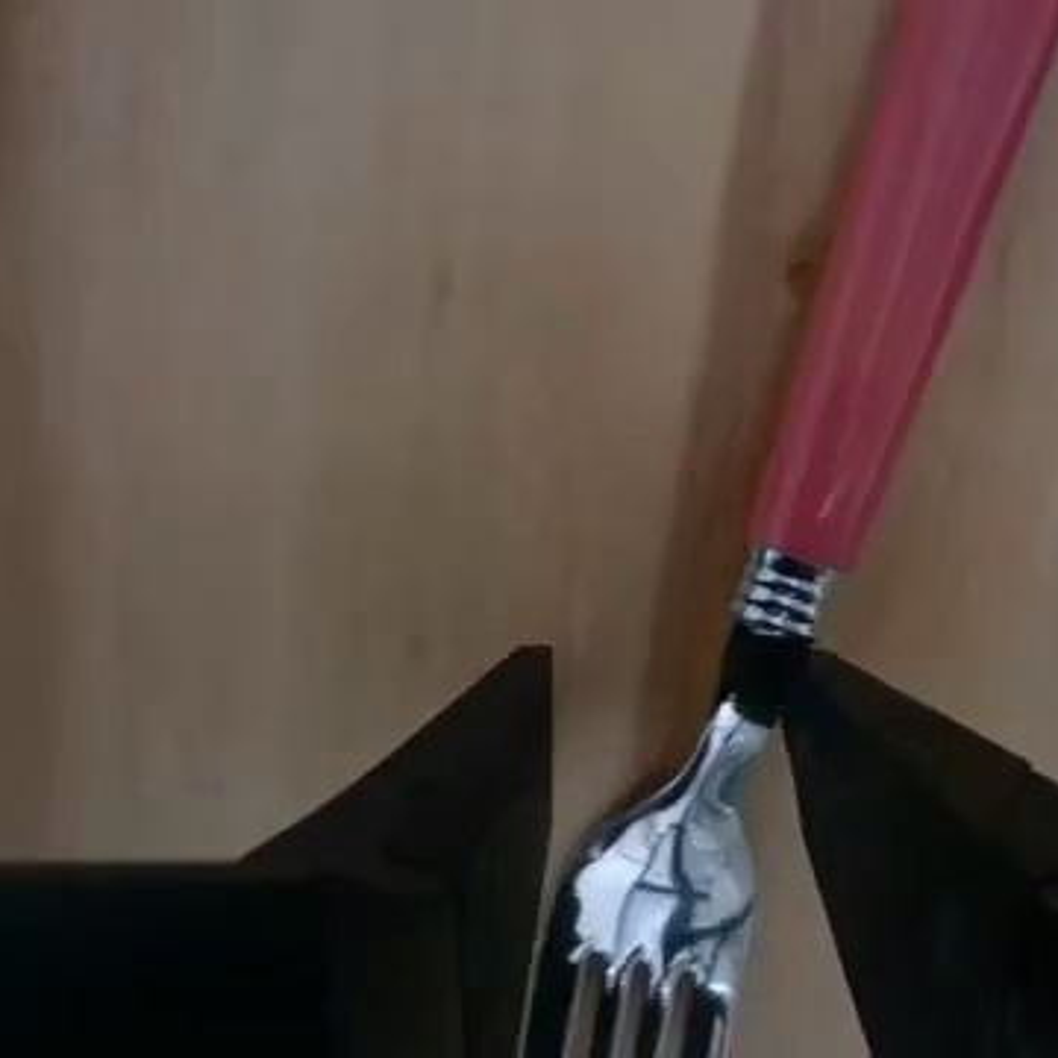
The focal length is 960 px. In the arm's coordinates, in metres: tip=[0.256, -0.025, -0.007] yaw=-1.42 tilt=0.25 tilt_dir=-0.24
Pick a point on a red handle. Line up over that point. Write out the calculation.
Red handle: pixel (971, 48)
Spot straight below the gripper: (688, 690)
Offset right in the image ≈ 0.027 m
Offset up in the image ≈ 0.070 m
Image right, in the arm's axes = (cos(yaw), sin(yaw)) = (cos(-1.42), sin(-1.42)) = (0.150, -0.989)
Image up, in the arm's axes = (-sin(yaw), cos(yaw)) = (0.989, 0.150)
Move = offset right * image right + offset up * image up = 0.027 * (0.150, -0.989) + 0.070 * (0.989, 0.150) = (0.073, -0.016) m
Target = tip + move = (0.256, -0.025) + (0.073, -0.016) = (0.329, -0.041) m
Length of the move = sqrt(0.073^2 + (-0.016)^2) = 0.075 m
Lined up to begin with (within 0.02 m)? 0.075 >= 0.02, so no
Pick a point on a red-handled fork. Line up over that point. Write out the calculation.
Red-handled fork: pixel (650, 912)
Spot straight below the gripper: (688, 690)
Offset right in the image ≈ -0.005 m
Offset up in the image ≈ -0.027 m
Image right, in the arm's axes = (cos(yaw), sin(yaw)) = (cos(-1.42), sin(-1.42)) = (0.150, -0.989)
Image up, in the arm's axes = (-sin(yaw), cos(yaw)) = (0.989, 0.150)
Move = offset right * image right + offset up * image up = -0.005 * (0.150, -0.989) + (-0.027) * (0.989, 0.150) = (-0.027, 0.001) m
Target = tip + move = (0.256, -0.025) + (-0.027, 0.001) = (0.229, -0.024) m
Length of the move = sqrt((-0.027)^2 + 0.001^2) = 0.027 m
Lined up to begin with (within 0.02 m)? 0.027 >= 0.02, so no
